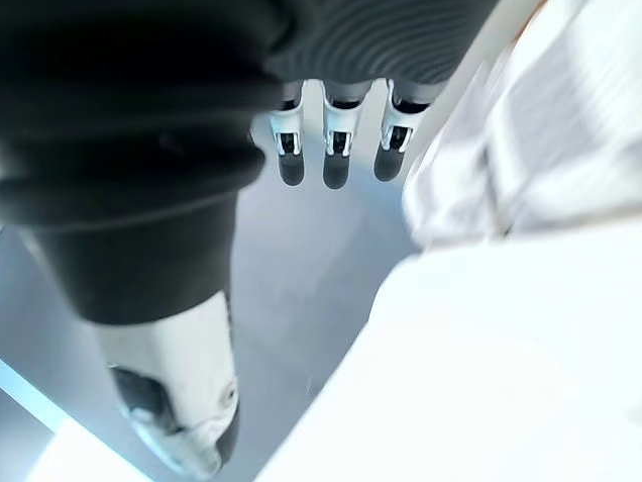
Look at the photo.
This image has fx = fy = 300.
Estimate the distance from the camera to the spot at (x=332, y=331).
Looks like 1.022 meters.
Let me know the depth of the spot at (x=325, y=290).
It's roughly 1.026 meters from the lens.
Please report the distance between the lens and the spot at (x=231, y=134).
Looks like 0.054 meters.
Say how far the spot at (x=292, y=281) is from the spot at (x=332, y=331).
Around 0.219 meters.
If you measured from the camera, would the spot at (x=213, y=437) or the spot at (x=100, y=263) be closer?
Going with the spot at (x=100, y=263).
